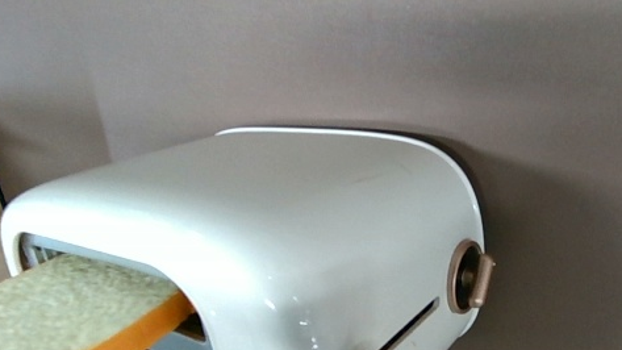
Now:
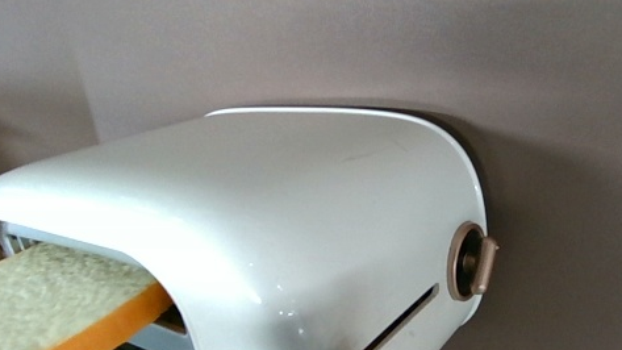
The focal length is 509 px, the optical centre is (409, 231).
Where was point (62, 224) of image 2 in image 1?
[91, 238]
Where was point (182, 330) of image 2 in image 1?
[201, 338]
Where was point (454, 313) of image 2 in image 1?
[453, 326]
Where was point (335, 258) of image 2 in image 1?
[346, 273]
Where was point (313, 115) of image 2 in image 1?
[322, 136]
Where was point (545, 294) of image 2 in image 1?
[538, 308]
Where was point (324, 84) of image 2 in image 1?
[331, 107]
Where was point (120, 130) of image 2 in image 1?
[131, 145]
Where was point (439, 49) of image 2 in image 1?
[442, 77]
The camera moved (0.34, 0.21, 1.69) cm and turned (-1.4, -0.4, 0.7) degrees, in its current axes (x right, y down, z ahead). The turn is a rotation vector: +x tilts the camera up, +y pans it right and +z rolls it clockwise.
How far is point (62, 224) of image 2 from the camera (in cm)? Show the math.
Match in image 1: (91, 238)
Lens distortion: small
Corrected for the turn = (91, 238) rotated by (1.4, 0.4, -0.7) degrees = (96, 229)
Disparity in x = 96 - 62 = 34 px
Pixels from centre = 96 - 409 = -313 px
Depth = (focal length * move right - pixels from centre * move ahead) / disparity = (509 * 0.34 - (-313) * 1.69) / 34 = (173.06 - (-528.97)) / 34 = 702.03 / 34 = 20.6 cm
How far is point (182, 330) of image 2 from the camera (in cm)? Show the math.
Match in image 1: (201, 338)
Lens distortion: small
Corrected for the turn = (201, 338) rotated by (1.4, 0.4, -0.7) degrees = (207, 327)
Disparity in x = 207 - 182 = 25 px
Pixels from centre = 207 - 409 = -202 px
Depth = (focal length * move right - pixels from centre * move ahead) / disparity = (509 * 0.34 - (-202) * 1.69) / 25 = (173.06 - (-341.38)) / 25 = 514.44 / 25 = 20.6 cm
